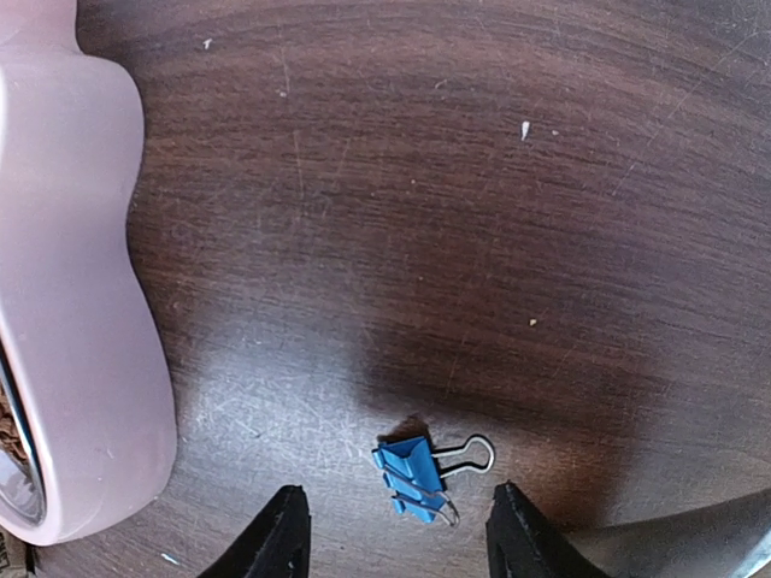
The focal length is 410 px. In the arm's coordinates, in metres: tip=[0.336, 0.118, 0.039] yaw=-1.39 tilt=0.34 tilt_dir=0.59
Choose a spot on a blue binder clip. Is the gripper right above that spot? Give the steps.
Blue binder clip: at (413, 475)
Where the gripper would land: (409, 460)
Error right in the picture ≈ 0.001 m
Error up in the picture ≈ -0.004 m
Picture right, in the arm's axes = (cos(yaw), sin(yaw)) = (cos(-1.39), sin(-1.39)) = (0.180, -0.984)
Picture up, in the arm's axes = (-sin(yaw), cos(yaw)) = (0.984, 0.180)
Move = error right · picture right + error up · picture up = 0.001 · (0.180, -0.984) + (-0.004) · (0.984, 0.180) = (-0.004, -0.002) m
Goal = tip + move = (0.336, 0.118) + (-0.004, -0.002) = (0.332, 0.116) m
Distance to move = √((-0.004)² + (-0.002)²) = 0.004 m
Lined up (within 0.02 m)? 0.004 < 0.02, so yes
